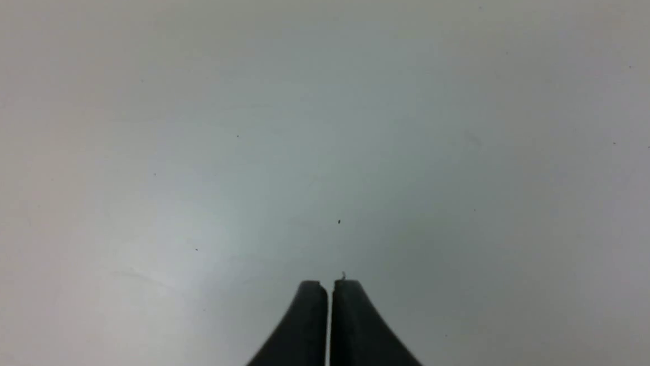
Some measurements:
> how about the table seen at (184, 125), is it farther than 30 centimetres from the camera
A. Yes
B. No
B
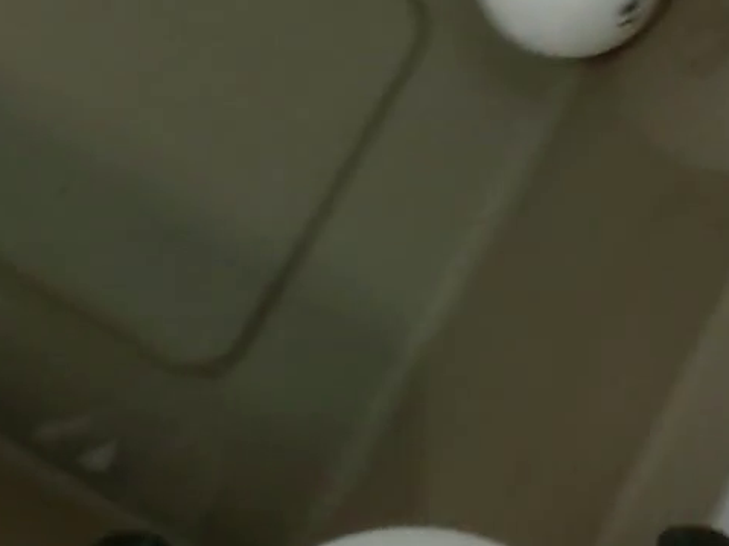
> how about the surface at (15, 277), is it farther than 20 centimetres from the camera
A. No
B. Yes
B
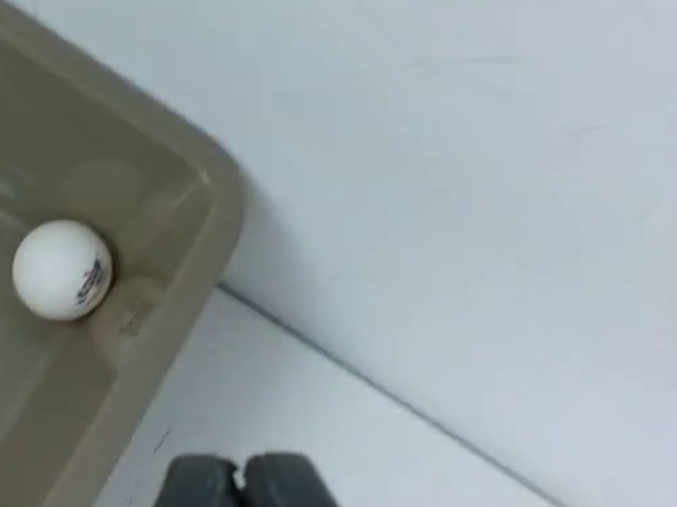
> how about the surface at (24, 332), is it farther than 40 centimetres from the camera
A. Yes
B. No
A
